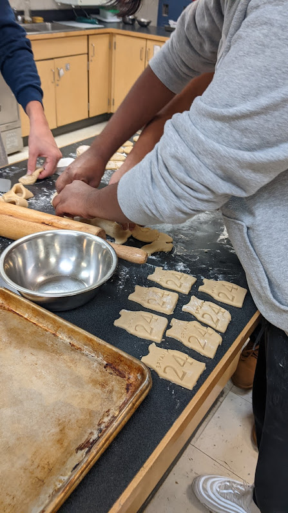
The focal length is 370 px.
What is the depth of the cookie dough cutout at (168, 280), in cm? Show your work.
Opposite edges: (148, 275), (191, 288)
Physical size: about 12.1 cm
Apparent size = sqrt((191 - 148)^2 + (288 - 275)^2) = 45 px
Distance = focal length * physical size / apparent size = 370 * 12.1 / 45 = 99.5 cm
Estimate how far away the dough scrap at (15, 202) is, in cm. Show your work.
Opposite edges: (2, 197), (28, 203)
Physical size: about 9.0 cm
Apparent size = sqrt((28 - 2)^2 + (203 - 197)^2) = 27 px
Distance = focal length * physical size / apparent size = 370 * 9.0 / 27 = 123.3 cm
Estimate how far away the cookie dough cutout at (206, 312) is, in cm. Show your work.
Opposite edges: (184, 305), (226, 329)
Physical size: about 12.1 cm
Apparent size = sqrt((226 - 184)^2 + (329 - 305)^2) = 48 px
Distance = focal length * physical size / apparent size = 370 * 12.1 / 48 = 93.3 cm
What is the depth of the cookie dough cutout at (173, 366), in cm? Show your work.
Opposite edges: (142, 357), (197, 380)
Physical size: about 12.3 cm
Apparent size = sqrt((197 - 142)^2 + (380 - 357)^2) = 60 px
Distance = focal length * physical size / apparent size = 370 * 12.3 / 60 = 75.8 cm
